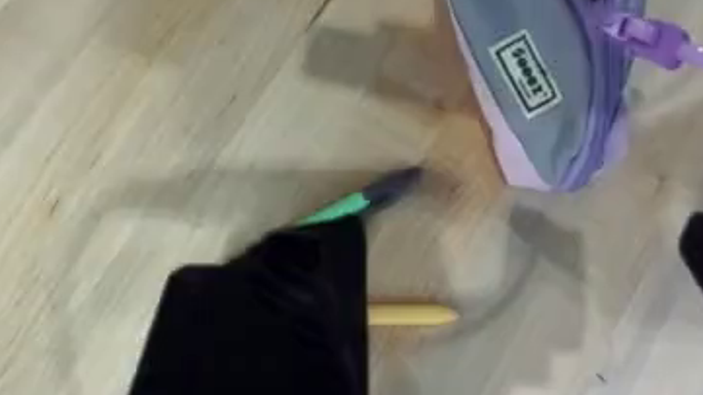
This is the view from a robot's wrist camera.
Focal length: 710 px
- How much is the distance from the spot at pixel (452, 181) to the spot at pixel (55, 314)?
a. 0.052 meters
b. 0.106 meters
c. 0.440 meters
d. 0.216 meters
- d
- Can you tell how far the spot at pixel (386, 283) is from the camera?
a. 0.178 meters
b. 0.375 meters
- b
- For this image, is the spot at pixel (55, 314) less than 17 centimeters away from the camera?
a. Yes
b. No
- b
